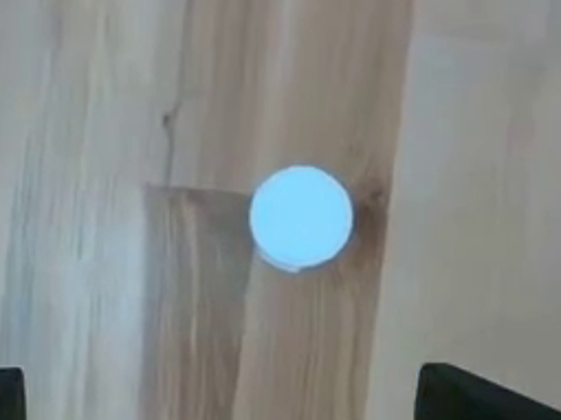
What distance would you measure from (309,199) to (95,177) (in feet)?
0.315

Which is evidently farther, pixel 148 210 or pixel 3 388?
pixel 148 210

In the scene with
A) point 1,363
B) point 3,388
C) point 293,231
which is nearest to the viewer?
point 3,388

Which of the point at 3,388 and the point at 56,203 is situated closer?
the point at 3,388

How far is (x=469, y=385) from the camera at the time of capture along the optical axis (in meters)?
0.101

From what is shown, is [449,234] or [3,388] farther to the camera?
[449,234]

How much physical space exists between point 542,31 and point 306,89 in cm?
7.9

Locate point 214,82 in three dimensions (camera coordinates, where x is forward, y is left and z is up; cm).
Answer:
(25.5, 2.4, 4.4)

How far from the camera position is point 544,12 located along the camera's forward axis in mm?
261

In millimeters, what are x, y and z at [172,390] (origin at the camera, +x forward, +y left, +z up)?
(243, 38, -63)

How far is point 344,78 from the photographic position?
0.842 feet

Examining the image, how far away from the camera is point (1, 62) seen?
0.835 feet

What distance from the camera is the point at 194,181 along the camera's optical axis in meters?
0.252

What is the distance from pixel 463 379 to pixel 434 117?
0.538ft

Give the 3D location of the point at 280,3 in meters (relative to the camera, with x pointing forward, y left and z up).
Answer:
(0.259, 0.001, 0.071)

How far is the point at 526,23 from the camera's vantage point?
260 mm

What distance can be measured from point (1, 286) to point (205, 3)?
125 mm

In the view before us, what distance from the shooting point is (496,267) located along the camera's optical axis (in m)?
0.251

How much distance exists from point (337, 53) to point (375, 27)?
0.015 metres

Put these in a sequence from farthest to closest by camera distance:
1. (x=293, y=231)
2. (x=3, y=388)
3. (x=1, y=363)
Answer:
(x=1, y=363) → (x=293, y=231) → (x=3, y=388)

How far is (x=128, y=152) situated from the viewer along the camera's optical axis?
25.2cm

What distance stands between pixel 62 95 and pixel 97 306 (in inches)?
3.06

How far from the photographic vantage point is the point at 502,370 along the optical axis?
0.248 metres
